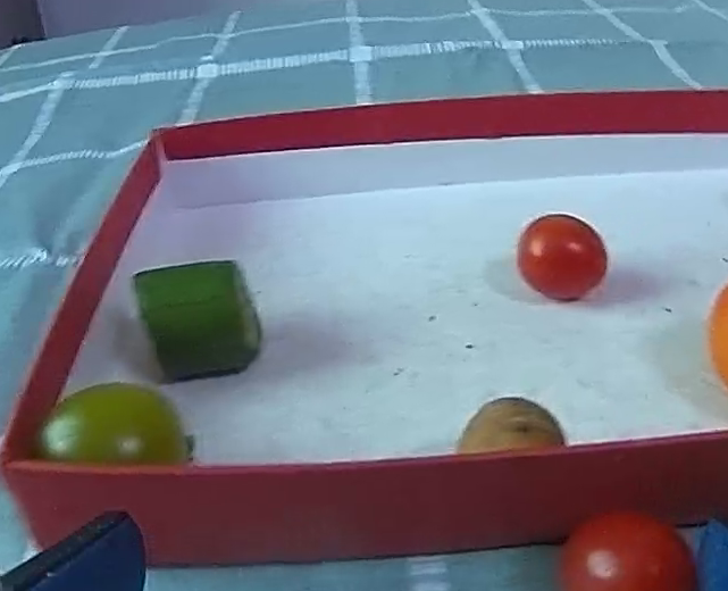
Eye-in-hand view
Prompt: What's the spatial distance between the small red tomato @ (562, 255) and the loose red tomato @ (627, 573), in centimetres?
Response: Roughly 11.7 centimetres.

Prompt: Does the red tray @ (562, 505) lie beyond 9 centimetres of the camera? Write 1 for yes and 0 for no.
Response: 1

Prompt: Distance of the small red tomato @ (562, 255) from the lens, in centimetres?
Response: Roughly 24.5 centimetres.

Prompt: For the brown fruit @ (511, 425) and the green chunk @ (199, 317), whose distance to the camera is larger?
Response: The green chunk.

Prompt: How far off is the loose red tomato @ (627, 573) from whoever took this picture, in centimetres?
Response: Roughly 14.8 centimetres.

